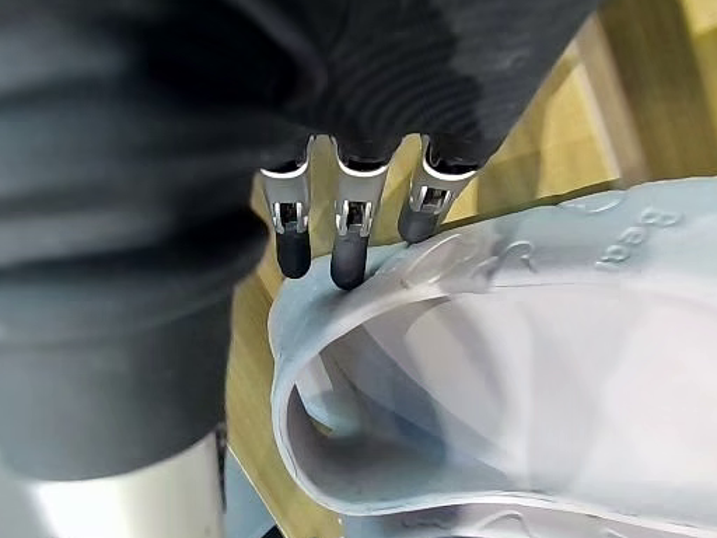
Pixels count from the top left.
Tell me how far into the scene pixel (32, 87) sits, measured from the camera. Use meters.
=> 0.035 m
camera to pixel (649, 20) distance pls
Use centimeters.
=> 19.9 cm
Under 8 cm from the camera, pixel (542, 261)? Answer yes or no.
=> no
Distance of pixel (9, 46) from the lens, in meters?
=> 0.033 m
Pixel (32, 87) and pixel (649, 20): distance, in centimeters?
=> 24.1 cm
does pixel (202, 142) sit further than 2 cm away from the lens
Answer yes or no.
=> yes
